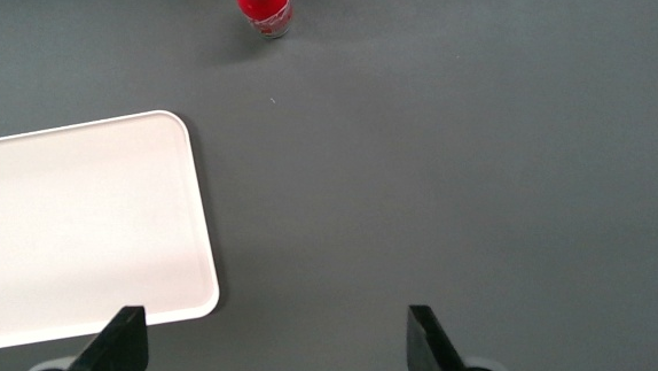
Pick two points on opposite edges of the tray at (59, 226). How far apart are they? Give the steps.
Actual span ≈ 27.0 cm
Edges: (44, 131), (79, 335)
Span in pixels = √((79 − 44)² + (335 − 131)²) = 207 px
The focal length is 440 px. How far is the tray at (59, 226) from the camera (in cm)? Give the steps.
Depth = focal length × actual span / span in pixels = 440 × 27.0 / 207 = 57.4 cm
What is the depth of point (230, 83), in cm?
54.2
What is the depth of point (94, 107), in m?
0.55
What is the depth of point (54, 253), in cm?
56.7
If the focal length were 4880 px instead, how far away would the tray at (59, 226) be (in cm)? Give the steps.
Depth = focal length × actual span / span in pixels = 4880 × 27.0 / 207 = 636.5 cm
